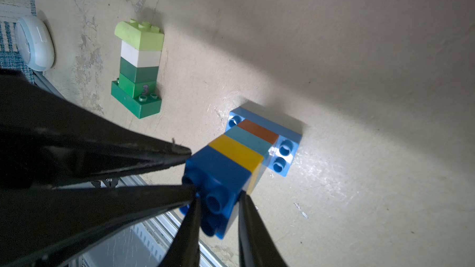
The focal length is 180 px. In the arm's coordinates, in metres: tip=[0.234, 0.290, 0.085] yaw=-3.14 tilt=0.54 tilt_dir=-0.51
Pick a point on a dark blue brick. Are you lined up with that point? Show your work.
Dark blue brick: at (217, 170)
Spot straight below the gripper: (221, 209)
Error right in the image ~ -0.003 m
Error up in the image ~ 0.020 m
Image right, in the arm's axes = (cos(yaw), sin(yaw)) = (cos(-3.14), sin(-3.14)) = (-1.000, -0.002)
Image up, in the arm's axes = (-sin(yaw), cos(yaw)) = (0.002, -1.000)
Move = error right * image right + error up * image up = -0.003 * (-1.000, -0.002) + 0.020 * (0.002, -1.000) = (0.003, -0.020) m
Target = tip + move = (0.234, 0.290) + (0.003, -0.020) = (0.237, 0.270) m
Length of the move = sqrt(0.003**2 + (-0.020)**2) = 0.02022 m
Lined up (within 0.02 m)? 0.02022 >= 0.02, so no
